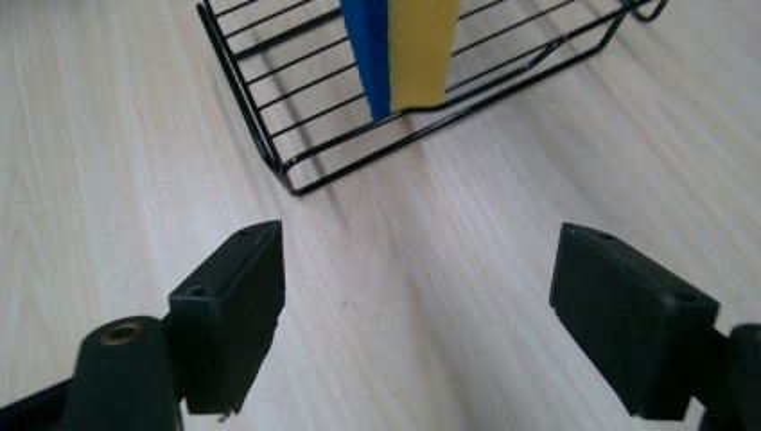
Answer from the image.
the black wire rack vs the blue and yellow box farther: The black wire rack.
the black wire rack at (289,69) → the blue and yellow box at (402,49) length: 124 millimetres.
